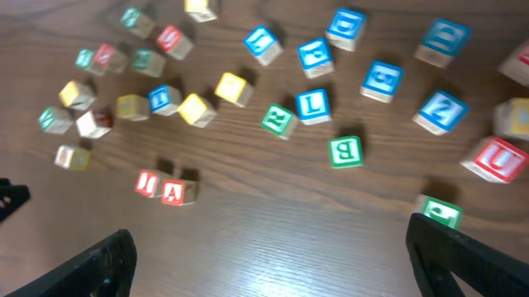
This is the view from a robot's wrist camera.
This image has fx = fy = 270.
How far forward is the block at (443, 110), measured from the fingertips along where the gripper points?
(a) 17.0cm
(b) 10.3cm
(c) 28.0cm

a

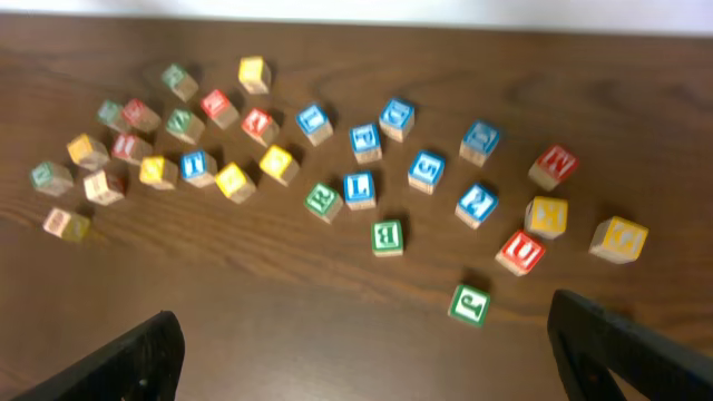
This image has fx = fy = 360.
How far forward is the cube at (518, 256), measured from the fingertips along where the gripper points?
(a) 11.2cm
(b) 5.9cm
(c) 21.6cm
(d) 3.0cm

c

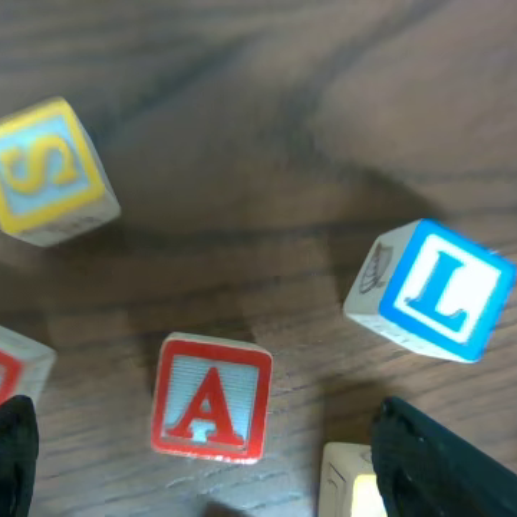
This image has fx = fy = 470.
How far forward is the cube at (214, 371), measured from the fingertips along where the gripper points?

2.5cm.

